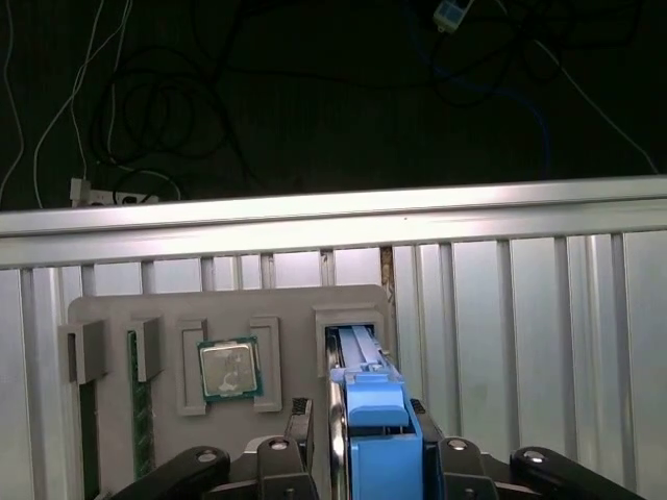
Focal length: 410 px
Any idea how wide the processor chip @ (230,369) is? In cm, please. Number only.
3.6
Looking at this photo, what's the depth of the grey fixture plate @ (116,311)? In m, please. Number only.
0.262
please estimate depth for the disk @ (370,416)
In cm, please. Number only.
11.8
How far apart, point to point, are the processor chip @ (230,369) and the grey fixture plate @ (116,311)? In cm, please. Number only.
8.4
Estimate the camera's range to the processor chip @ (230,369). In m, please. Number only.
0.254
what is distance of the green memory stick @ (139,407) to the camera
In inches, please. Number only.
9.7
